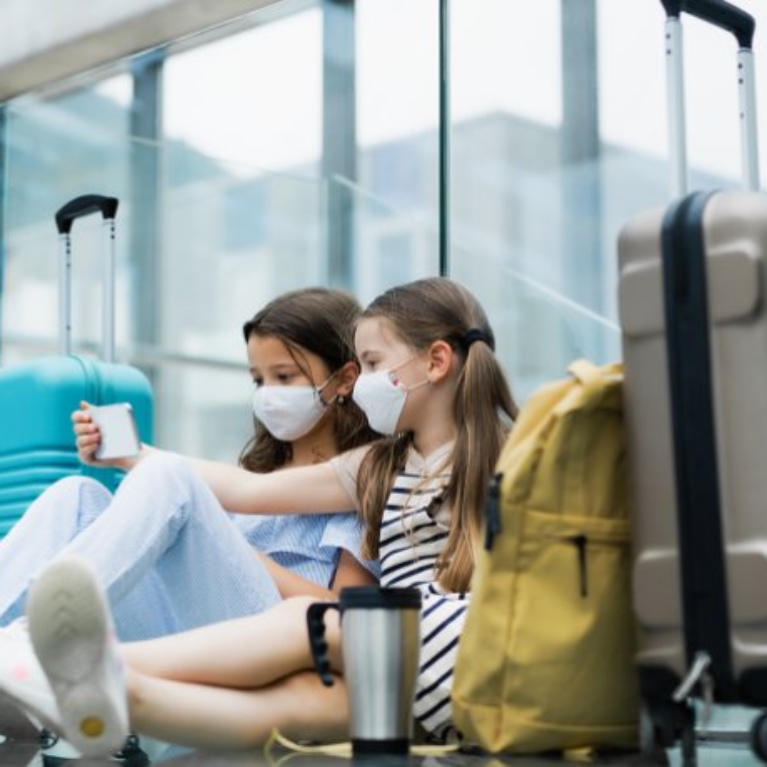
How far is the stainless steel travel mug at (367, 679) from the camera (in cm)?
174.2
